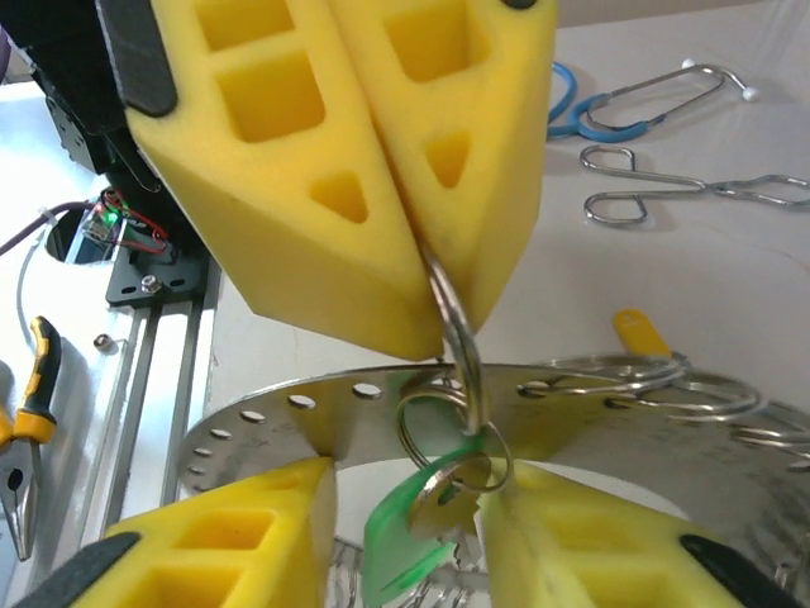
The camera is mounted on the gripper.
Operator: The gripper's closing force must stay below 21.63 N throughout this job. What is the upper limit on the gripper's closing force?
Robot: The closing force must stay below 21.63 N.
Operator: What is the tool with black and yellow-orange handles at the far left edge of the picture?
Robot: It is a pair of pliers.
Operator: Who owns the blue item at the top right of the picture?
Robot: Can't tell from the photo.
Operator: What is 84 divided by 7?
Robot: 84 divided by 7 is 12.
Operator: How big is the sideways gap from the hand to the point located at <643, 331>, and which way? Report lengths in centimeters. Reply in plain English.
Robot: 14.8 centimetres to the right to line up with the point located at <643, 331>.
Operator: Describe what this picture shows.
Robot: Yellow gripper fingers hold metal rings with a green-tagged key over a perforated metal band, with a stethoscope, a scissor-like metal tool and pliers lying nearby.
